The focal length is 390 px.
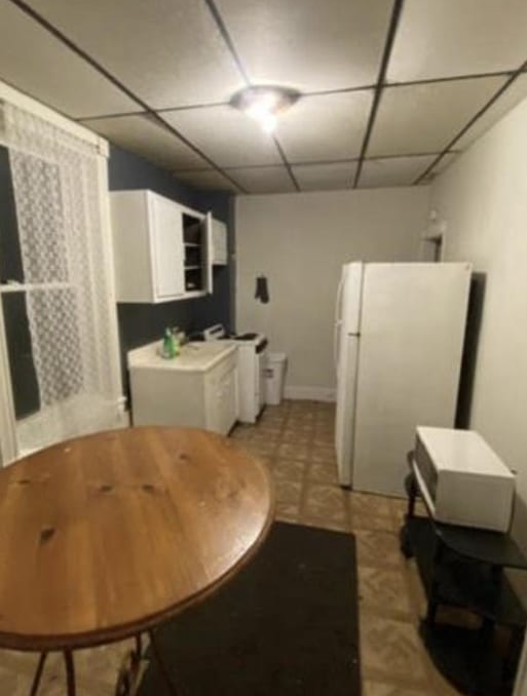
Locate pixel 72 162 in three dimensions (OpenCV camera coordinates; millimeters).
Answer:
(-1056, -1023, 2114)

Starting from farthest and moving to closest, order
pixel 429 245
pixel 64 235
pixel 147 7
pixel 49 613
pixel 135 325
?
pixel 429 245 > pixel 135 325 > pixel 64 235 > pixel 147 7 > pixel 49 613

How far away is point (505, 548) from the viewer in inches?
61.2

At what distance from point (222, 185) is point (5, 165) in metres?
2.37

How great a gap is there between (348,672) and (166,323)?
9.15 ft

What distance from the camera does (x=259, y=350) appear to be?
4018 millimetres

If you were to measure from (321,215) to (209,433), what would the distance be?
11.2 feet

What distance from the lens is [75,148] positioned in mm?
2131

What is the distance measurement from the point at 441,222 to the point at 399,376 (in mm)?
1629

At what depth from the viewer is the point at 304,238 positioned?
173 inches

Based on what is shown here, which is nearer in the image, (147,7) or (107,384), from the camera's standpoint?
(147,7)

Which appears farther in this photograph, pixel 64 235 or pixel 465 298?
pixel 465 298

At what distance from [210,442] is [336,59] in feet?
5.11

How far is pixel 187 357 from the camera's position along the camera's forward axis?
3.16 m

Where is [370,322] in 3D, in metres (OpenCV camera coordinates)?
(0.69, -0.17, 2.61)

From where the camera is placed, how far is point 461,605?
1.58m

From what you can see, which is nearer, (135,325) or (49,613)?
(49,613)

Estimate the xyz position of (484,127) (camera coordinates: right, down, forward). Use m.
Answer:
(1.29, -1.29, 2.35)

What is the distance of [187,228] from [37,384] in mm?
2065

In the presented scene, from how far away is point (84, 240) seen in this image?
7.35 ft

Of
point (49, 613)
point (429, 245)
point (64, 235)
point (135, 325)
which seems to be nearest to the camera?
point (49, 613)

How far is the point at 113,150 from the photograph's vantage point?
258 cm

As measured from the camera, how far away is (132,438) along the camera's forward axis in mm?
1482
